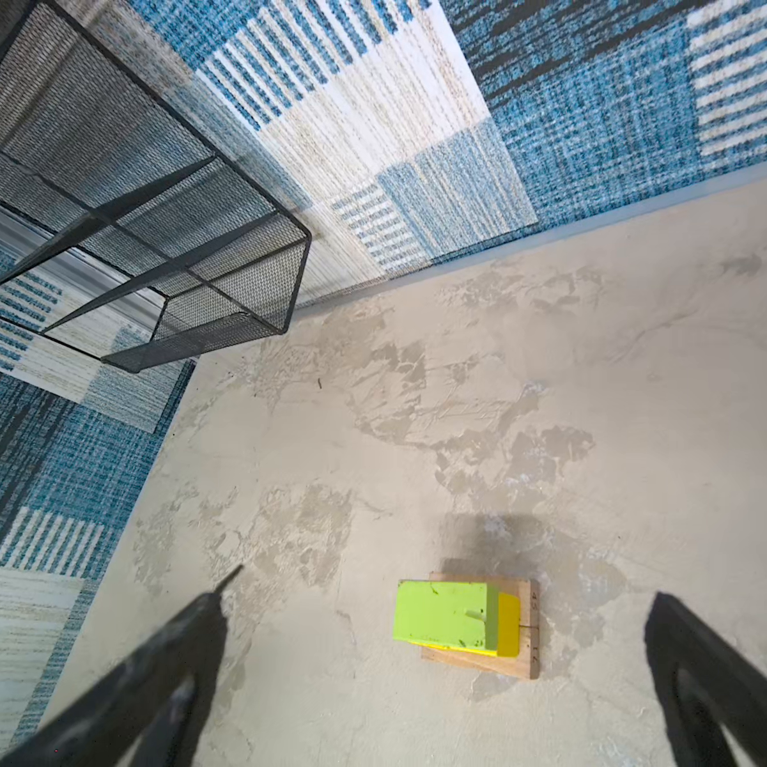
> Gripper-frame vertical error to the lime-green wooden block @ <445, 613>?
5.1 inches down
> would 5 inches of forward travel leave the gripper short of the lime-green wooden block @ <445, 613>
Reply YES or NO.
NO
